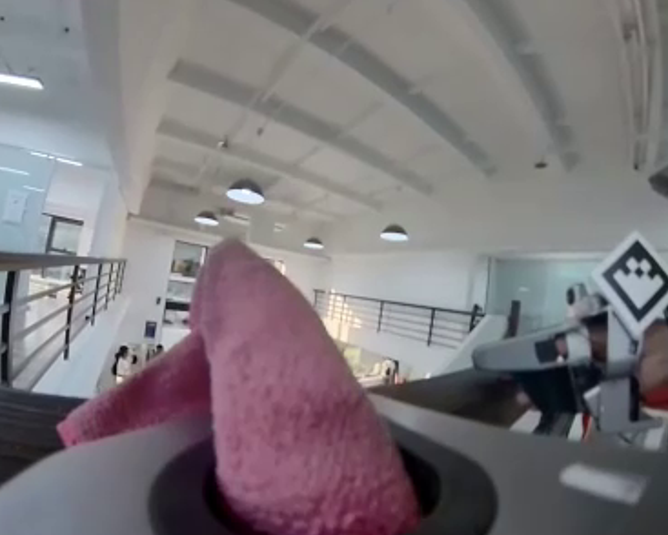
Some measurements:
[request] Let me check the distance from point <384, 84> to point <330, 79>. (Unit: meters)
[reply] roughly 0.708m
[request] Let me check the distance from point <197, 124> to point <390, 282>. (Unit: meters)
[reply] roughly 5.379m
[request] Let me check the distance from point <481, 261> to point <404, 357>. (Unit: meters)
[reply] roughly 2.845m
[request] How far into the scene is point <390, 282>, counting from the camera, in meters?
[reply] About 6.690m from the camera.
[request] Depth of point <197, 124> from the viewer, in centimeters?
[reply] It's roughly 401.2cm from the lens.
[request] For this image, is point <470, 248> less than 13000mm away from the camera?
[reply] Yes
